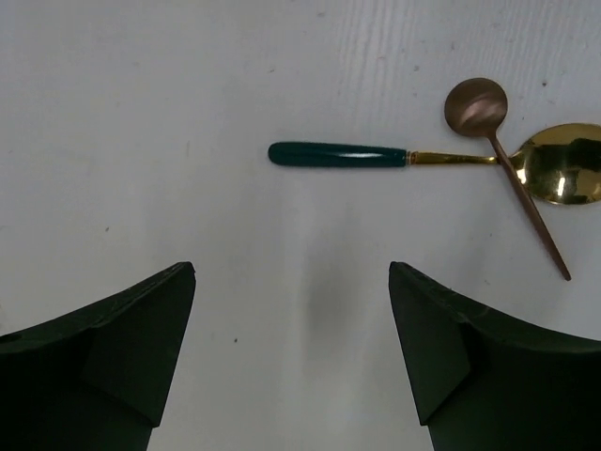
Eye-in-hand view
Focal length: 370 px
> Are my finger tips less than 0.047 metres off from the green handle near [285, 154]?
no
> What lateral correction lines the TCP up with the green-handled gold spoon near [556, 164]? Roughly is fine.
right 0.14 metres
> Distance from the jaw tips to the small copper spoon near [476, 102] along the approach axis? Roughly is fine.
0.09 metres
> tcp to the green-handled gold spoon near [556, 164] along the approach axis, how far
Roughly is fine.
0.06 metres
